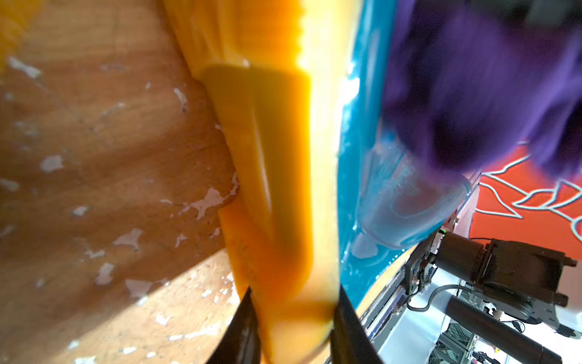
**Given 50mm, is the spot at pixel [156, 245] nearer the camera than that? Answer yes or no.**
no

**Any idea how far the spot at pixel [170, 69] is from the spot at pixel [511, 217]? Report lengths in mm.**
768

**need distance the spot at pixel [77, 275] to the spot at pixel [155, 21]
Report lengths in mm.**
93

